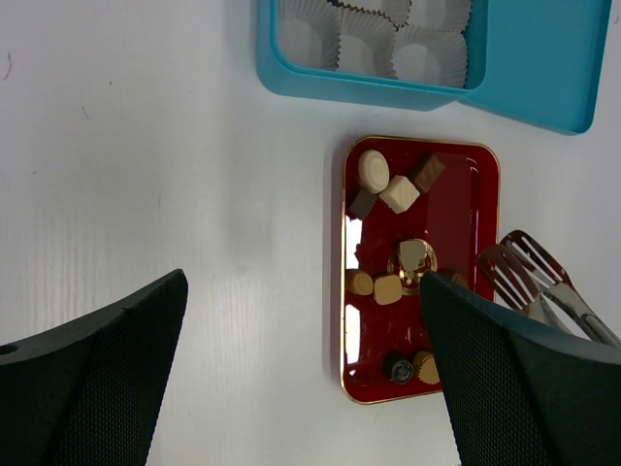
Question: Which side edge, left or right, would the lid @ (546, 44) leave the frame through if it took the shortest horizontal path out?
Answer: Right

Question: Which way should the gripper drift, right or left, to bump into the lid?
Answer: Right

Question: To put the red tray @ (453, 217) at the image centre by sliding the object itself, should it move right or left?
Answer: Left

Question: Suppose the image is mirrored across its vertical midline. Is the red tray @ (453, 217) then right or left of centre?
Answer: Left

